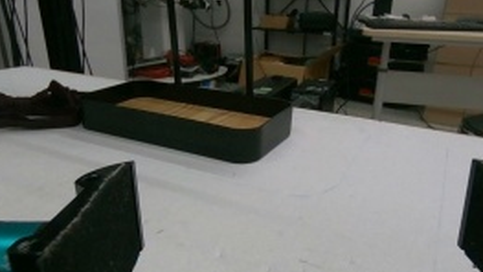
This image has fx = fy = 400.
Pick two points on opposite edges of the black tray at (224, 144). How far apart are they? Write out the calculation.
Real size ≈ 19.3 cm
Edges: (84, 104), (287, 135)
Apparent size = sqrt((287 - 84)^2 + (135 - 104)^2) = 205 px
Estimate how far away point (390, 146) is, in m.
0.367
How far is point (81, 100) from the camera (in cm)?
37.4
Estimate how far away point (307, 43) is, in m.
3.074
